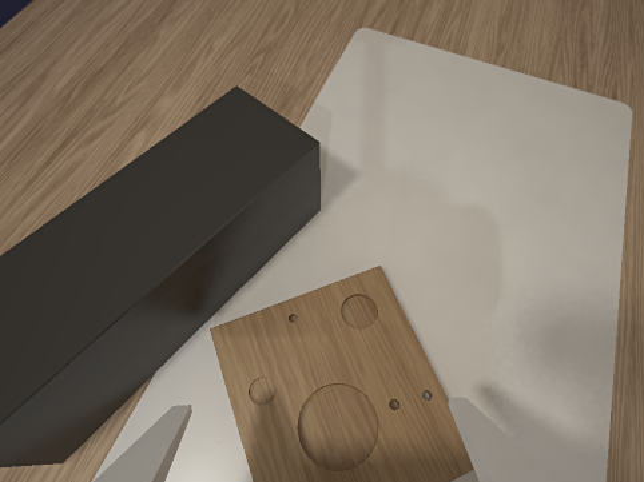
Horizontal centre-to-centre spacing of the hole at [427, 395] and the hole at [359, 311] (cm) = 7
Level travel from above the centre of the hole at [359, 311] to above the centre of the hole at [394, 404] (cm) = 6
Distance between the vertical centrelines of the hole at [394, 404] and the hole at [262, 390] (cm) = 8
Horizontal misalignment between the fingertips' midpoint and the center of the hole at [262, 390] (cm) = 4
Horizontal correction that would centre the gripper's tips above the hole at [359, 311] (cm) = 7
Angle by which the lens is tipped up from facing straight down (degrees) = 28
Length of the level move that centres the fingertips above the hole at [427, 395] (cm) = 6
